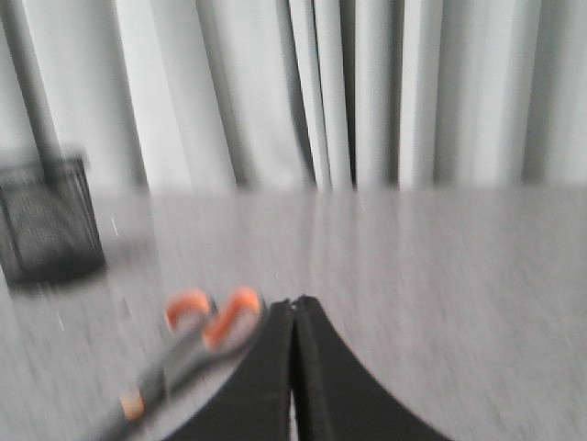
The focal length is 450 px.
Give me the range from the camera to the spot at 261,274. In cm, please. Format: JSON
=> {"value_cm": 39.1}
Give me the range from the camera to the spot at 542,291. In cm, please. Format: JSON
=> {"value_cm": 33.6}
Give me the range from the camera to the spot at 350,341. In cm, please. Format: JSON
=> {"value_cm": 29.3}
